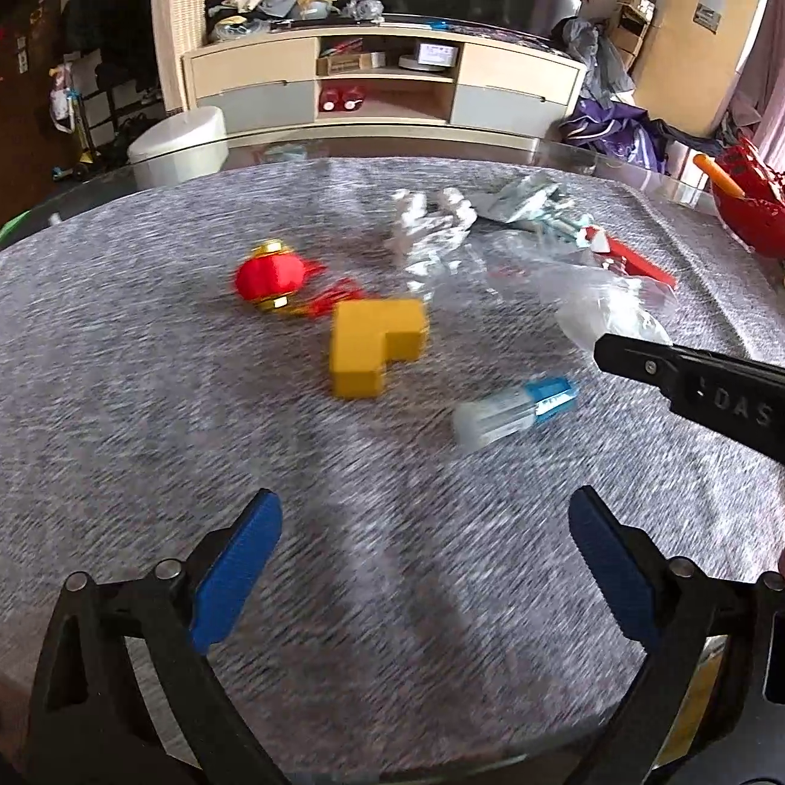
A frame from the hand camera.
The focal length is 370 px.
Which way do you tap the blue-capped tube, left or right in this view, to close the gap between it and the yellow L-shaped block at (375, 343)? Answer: left
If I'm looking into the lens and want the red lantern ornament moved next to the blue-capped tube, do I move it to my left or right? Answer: left
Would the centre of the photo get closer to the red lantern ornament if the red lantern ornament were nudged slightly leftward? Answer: no
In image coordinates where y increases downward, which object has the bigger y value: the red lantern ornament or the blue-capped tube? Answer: the blue-capped tube
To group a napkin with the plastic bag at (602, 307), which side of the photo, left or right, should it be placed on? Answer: right
